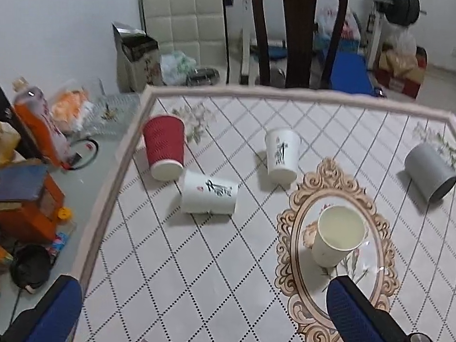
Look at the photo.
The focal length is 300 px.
**If the grey cup near [430, 173] and the red cup near [163, 131] traded places, would the grey cup near [430, 173] end up to the right or left of the red cup near [163, 131]?
A. right B. left**
B. left

**To wedge a folded napkin into the gap between the red cup near [163, 131] and the grey cup near [430, 173], which side of the red cup near [163, 131] should it go against, from the camera's view: right or left?
A. right B. left**
A. right

